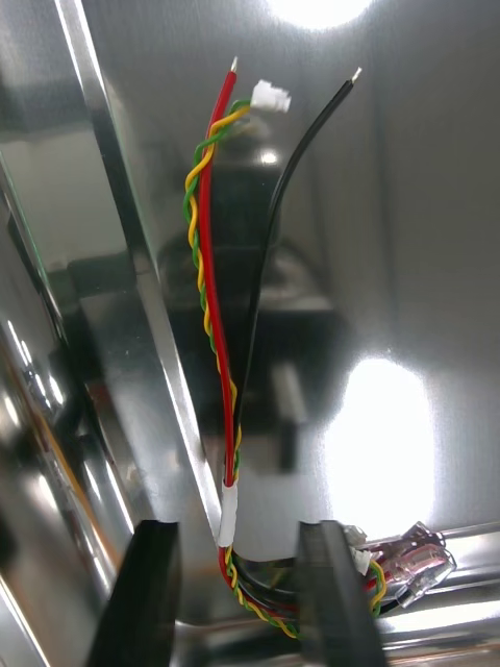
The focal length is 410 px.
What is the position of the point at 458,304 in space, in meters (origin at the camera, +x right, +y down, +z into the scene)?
(0.055, -0.007, 0.104)

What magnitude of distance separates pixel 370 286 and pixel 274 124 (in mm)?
44

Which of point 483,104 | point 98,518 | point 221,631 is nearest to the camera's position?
point 483,104

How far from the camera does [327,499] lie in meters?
0.123

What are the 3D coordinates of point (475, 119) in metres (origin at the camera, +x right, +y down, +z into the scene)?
(0.052, -0.047, 0.090)

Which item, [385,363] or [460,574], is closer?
[385,363]

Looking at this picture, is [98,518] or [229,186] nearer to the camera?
[229,186]

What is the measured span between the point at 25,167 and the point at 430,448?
0.418ft

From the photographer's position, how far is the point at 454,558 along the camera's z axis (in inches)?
5.13

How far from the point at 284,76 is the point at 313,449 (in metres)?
0.094

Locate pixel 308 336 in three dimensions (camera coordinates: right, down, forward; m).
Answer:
(0.017, 0.001, 0.106)

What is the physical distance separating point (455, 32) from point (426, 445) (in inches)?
3.96

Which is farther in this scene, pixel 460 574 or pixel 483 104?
pixel 460 574

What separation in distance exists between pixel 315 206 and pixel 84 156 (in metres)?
0.053

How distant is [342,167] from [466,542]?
120mm

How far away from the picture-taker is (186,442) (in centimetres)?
11.6

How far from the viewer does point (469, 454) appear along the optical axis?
118 mm

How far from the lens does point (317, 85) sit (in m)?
0.087

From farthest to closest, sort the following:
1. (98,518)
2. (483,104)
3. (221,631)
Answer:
1. (221,631)
2. (98,518)
3. (483,104)

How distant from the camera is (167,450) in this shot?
11.7 cm

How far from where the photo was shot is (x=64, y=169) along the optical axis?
92 millimetres

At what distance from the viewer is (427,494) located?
123mm

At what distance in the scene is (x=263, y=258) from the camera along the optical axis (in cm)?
9.8
